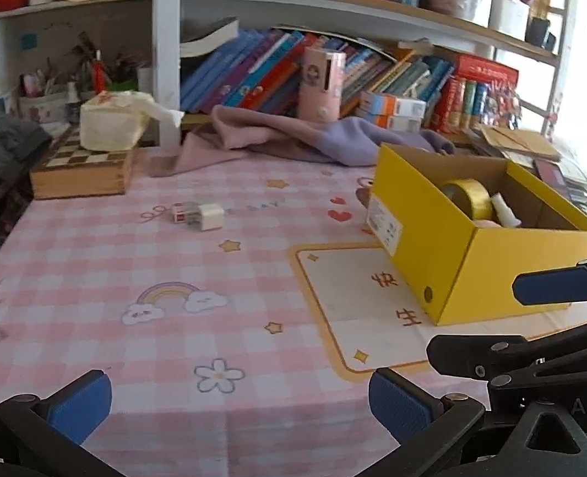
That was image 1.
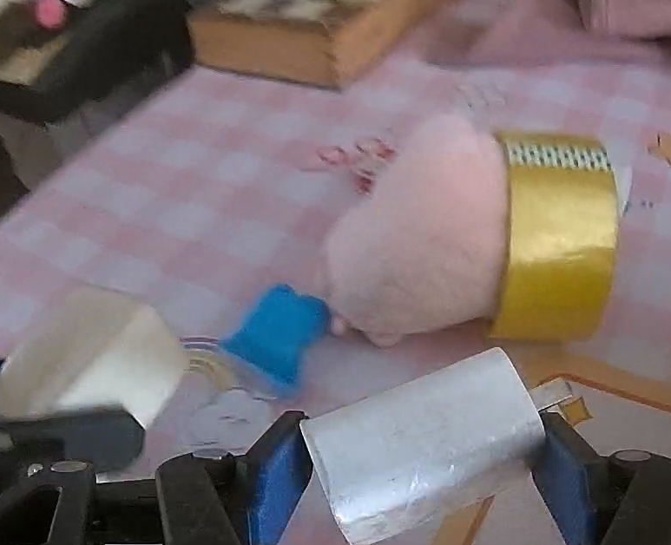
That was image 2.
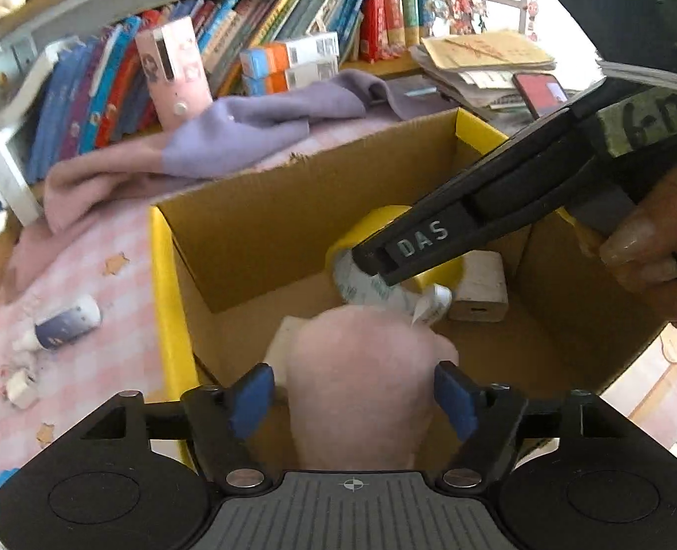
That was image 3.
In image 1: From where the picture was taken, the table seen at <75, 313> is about 35 centimeters away.
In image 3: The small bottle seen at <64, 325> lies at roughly 28 centimeters from the camera.
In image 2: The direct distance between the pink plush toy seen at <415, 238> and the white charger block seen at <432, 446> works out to 14 centimeters.
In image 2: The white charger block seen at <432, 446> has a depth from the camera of 12 centimeters.
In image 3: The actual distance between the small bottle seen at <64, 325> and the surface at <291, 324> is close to 23 centimeters.
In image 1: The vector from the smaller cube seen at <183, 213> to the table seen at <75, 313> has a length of 20 centimeters.
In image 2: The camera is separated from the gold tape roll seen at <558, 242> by 23 centimeters.
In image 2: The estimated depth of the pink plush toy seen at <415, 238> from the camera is 25 centimeters.
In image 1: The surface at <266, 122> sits 72 centimeters from the camera.
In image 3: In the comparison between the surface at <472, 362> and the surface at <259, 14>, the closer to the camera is the surface at <472, 362>.
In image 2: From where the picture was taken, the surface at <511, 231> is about 23 centimeters away.
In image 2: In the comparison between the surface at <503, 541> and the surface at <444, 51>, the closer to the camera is the surface at <503, 541>.
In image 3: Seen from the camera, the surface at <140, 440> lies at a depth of 7 centimeters.
